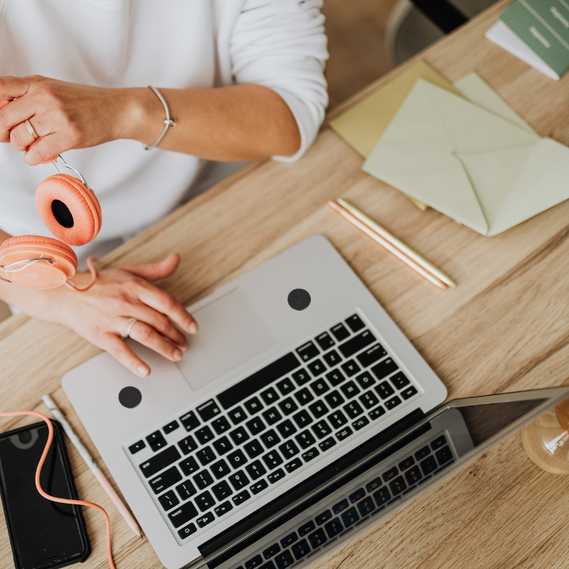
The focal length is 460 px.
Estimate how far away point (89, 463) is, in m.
0.575
